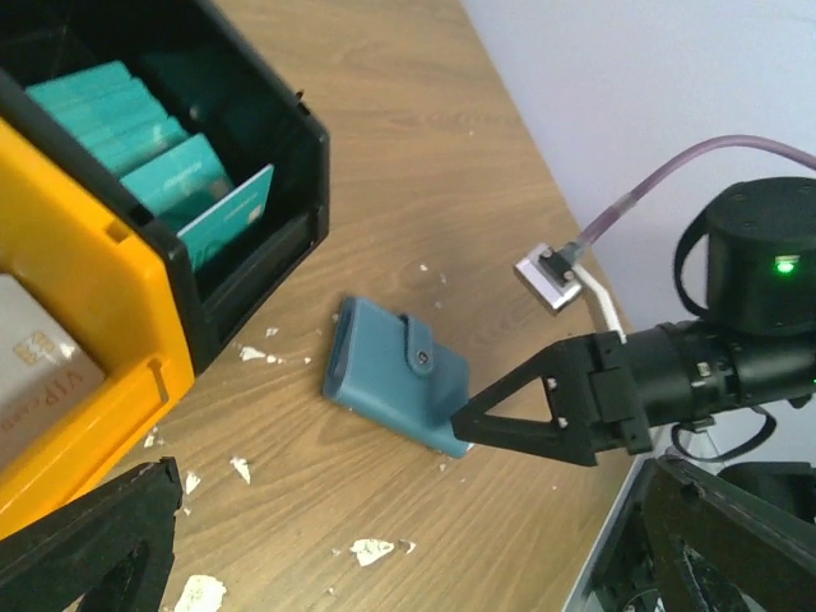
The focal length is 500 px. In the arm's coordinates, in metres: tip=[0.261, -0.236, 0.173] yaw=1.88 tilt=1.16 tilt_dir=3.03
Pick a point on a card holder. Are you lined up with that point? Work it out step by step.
Card holder: at (389, 372)
Going straight down, the gripper lands at: (137, 555)
Error right in the picture ~ 0.110 m
Error up in the picture ~ 0.104 m
Picture right, in the arm's axes = (cos(yaw), sin(yaw)) = (cos(1.88), sin(1.88)) = (-0.304, 0.953)
Picture up, in the arm's axes = (-sin(yaw), cos(yaw)) = (-0.953, -0.304)
Move = error right * picture right + error up * picture up = 0.110 * (-0.304, 0.953) + 0.104 * (-0.953, -0.304) = (-0.133, 0.073) m
Goal = tip + move = (0.261, -0.236) + (-0.133, 0.073) = (0.128, -0.163) m
Length of the move = sqrt((-0.133)**2 + 0.073**2) = 0.152 m
Lined up (within 0.02 m)? 0.152 >= 0.02, so no
